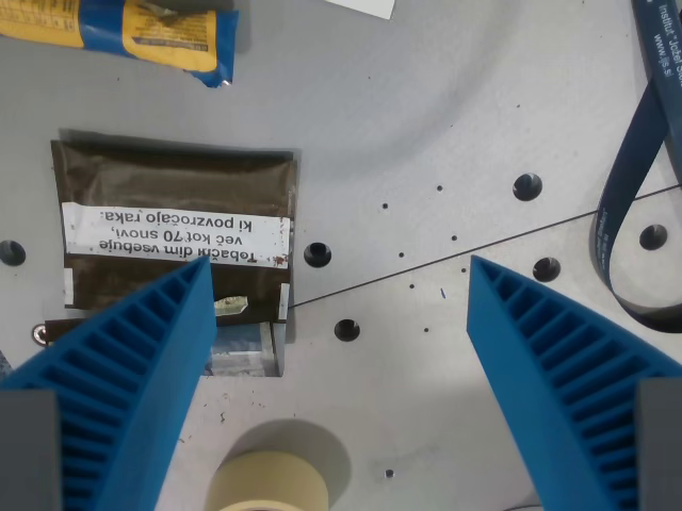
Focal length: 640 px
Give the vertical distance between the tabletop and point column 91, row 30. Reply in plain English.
Relative to the tabletop, the height of point column 91, row 30 is 0.032 meters.

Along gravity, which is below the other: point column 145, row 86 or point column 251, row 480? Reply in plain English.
Of point column 145, row 86 and point column 251, row 480, point column 145, row 86 is lower.

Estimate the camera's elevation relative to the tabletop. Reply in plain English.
The lens's height over the tabletop is 0.389 meters.

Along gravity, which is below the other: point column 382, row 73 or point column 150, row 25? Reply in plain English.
The one that's lower is point column 382, row 73.

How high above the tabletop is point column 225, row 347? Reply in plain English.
Relative to the tabletop, the height of point column 225, row 347 is 0.033 meters.

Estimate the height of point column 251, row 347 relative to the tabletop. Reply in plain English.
Point column 251, row 347 is 0.031 meters above the tabletop.

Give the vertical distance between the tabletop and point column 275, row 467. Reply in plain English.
Measured up from the tabletop, point column 275, row 467 is at 0.020 meters.

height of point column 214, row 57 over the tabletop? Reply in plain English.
Relative to the tabletop, the height of point column 214, row 57 is 0.029 meters.

